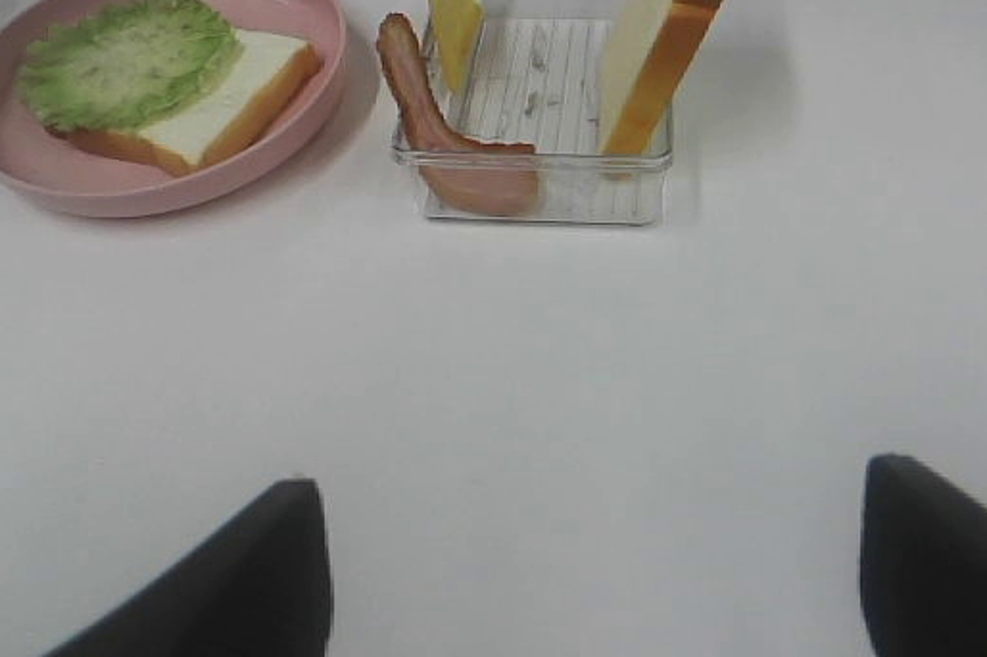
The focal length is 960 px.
Left or right of the gripper: the bacon?

Looks like left.

left or right for the bread slice at (216,127)

That's left.

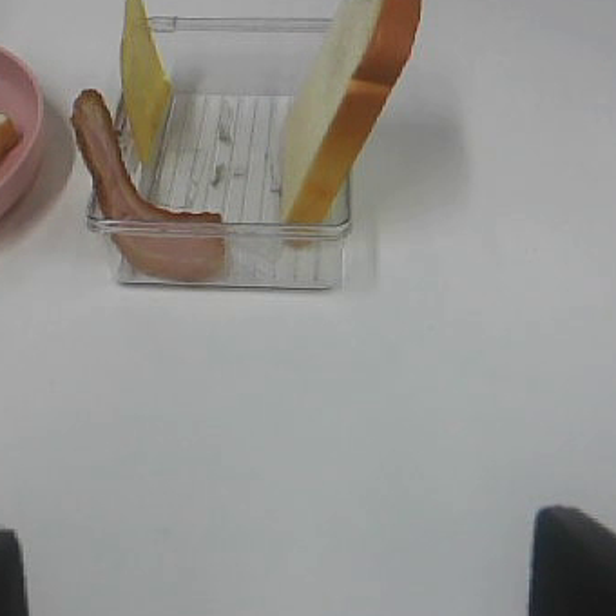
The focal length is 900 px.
Left or right of the gripper: the bread slice at (363,57)?

Looks like right.

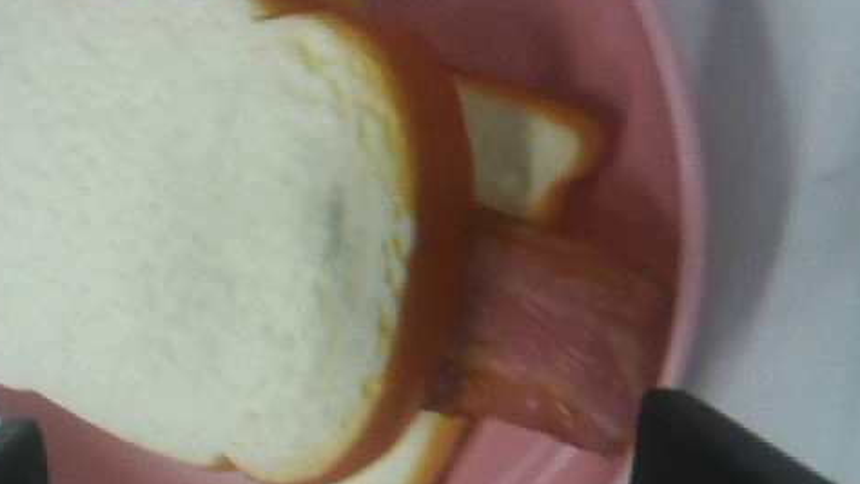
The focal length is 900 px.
Left or right of the gripper: the bread slice at (211,194)?

Looks like left.

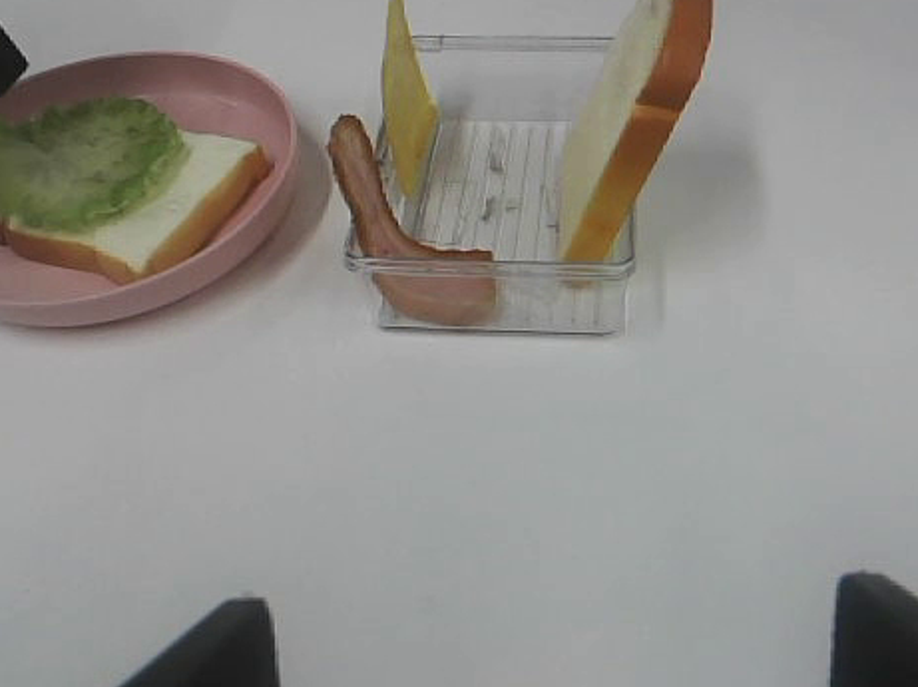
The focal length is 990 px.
Left or right of the gripper: the bread slice at (170,228)?

Looks like left.

